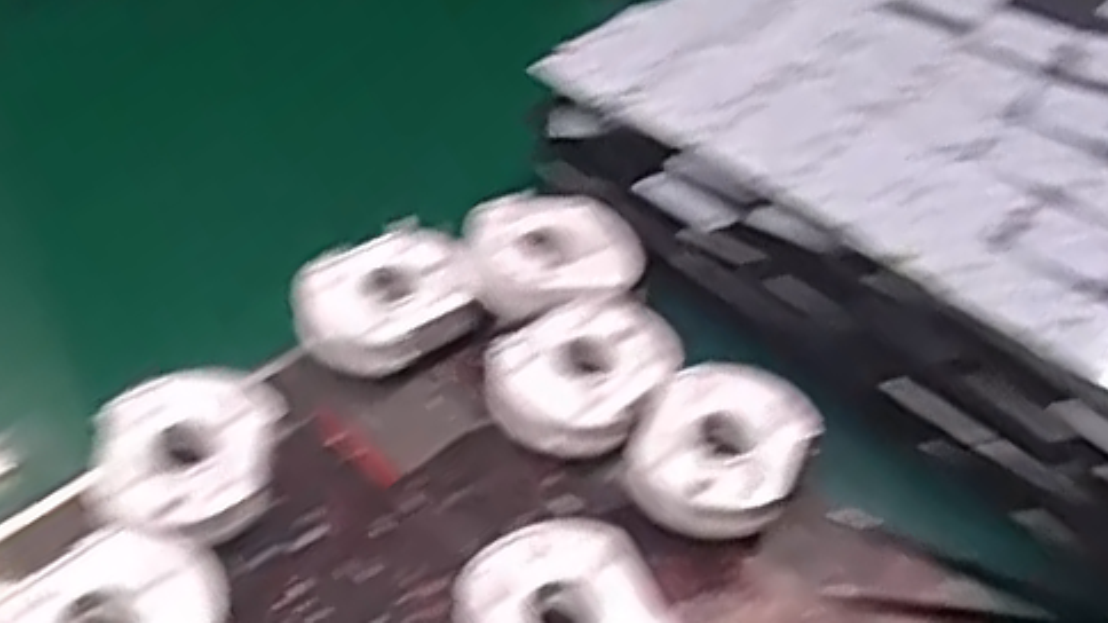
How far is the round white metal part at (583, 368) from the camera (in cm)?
56.0
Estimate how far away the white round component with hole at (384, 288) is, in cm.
58.4
